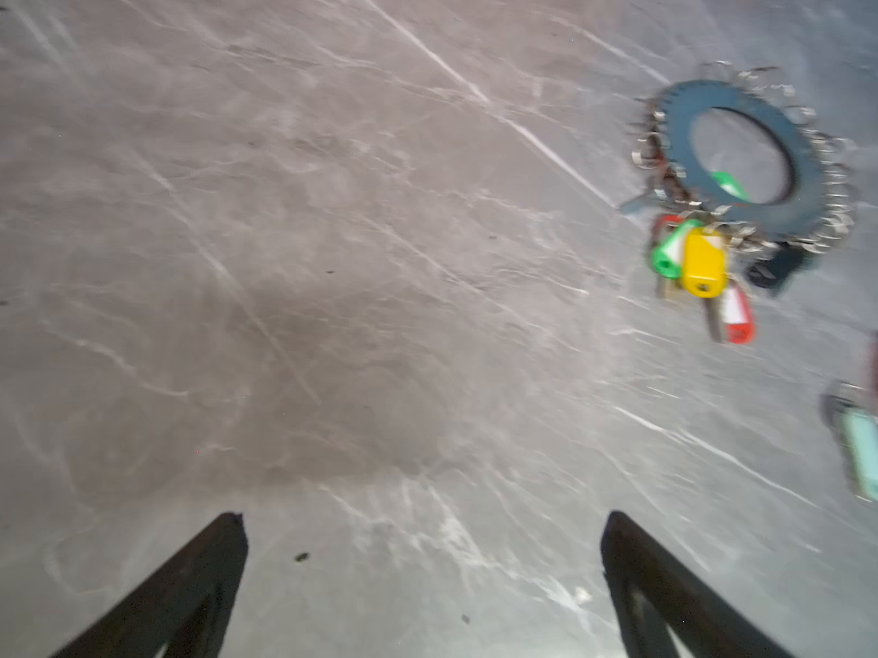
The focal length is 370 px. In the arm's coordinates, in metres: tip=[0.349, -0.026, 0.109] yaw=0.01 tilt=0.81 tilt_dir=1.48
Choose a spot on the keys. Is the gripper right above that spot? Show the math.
Keys: at (701, 267)
Going straight down, the gripper lands at: (398, 500)
Gap right in the picture ≈ 0.187 m
Gap up in the picture ≈ 0.124 m
Picture right, in the arm's axes = (cos(yaw), sin(yaw)) = (cos(0.01), sin(0.01)) = (1.000, 0.010)
Picture up, in the arm's axes = (-sin(yaw), cos(yaw)) = (-0.010, 1.000)
Move = gap right × picture right + gap up × picture up = 0.187 × (1.000, 0.010) + 0.124 × (-0.010, 1.000) = (0.186, 0.126) m
Goal = tip + move = (0.349, -0.026) + (0.186, 0.126) = (0.535, 0.100) m
Length of the move = √(0.186² + 0.126²) = 0.225 m
Lined up (within 0.02 m)? 0.225 ≥ 0.02, so no
